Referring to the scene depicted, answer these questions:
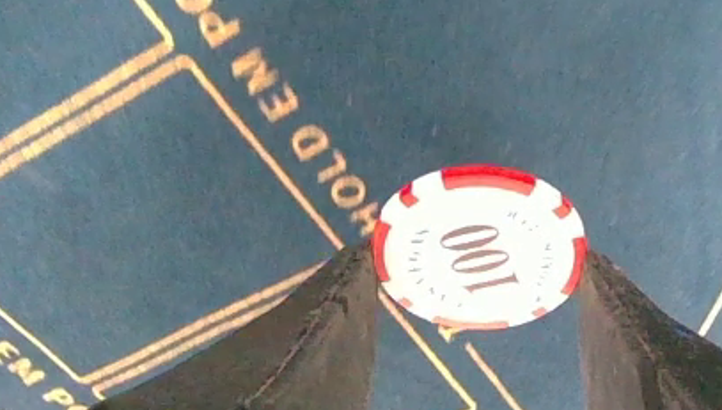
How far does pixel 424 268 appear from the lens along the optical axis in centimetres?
14.3

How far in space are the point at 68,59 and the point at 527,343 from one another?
0.417ft

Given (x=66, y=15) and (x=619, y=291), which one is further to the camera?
(x=66, y=15)

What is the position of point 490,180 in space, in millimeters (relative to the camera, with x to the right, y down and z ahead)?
(22, -4, 128)

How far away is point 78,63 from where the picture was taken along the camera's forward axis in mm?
169

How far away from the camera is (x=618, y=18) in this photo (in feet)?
0.481

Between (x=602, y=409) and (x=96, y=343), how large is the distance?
5.76 inches

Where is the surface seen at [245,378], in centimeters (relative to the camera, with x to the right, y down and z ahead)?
(-1.2, 1.9, 8.8)

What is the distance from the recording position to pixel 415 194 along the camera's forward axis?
0.433ft

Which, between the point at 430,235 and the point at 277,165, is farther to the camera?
the point at 277,165

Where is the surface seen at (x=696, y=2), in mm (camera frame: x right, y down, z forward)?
(66, -40, 143)

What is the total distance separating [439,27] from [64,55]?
7.8 cm

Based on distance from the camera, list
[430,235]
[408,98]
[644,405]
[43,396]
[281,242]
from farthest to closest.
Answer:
[43,396] → [281,242] → [408,98] → [430,235] → [644,405]

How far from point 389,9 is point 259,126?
0.131 ft

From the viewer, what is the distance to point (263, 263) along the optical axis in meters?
0.194

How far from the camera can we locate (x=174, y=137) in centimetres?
17.6

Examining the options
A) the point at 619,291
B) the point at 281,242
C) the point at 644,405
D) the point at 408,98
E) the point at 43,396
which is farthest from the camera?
the point at 43,396

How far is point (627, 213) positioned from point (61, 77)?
0.127 meters

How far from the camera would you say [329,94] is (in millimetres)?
165

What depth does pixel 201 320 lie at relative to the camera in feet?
0.679

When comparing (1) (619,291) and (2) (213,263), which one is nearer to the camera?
(1) (619,291)

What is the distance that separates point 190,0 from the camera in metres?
0.158
